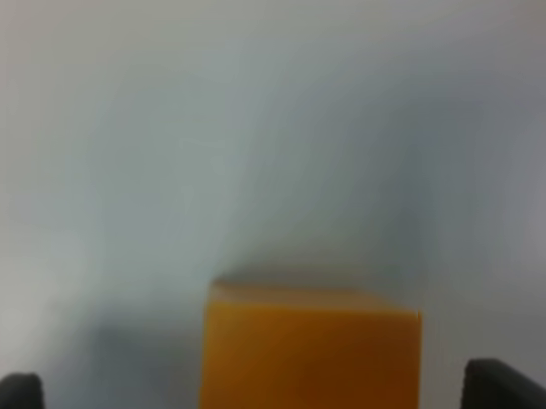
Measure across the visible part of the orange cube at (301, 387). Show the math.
Actual span: about 3.8 cm
Edge pixels: (202, 382), (418, 394)
Span in the image = sqrt((418 - 202)^2 + (394 - 382)^2) = 216 px
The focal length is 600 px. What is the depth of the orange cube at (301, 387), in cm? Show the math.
Distance from the camera = focal length * actual span / span in the image = 600 * 3.8 / 216 = 10.6 cm
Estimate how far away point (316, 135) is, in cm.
14.7
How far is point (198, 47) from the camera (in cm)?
14.6
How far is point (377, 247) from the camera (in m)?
0.148
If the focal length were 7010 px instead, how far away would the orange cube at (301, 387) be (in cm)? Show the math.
Distance from the camera = focal length * actual span / span in the image = 7010 * 3.8 / 216 = 123.3 cm
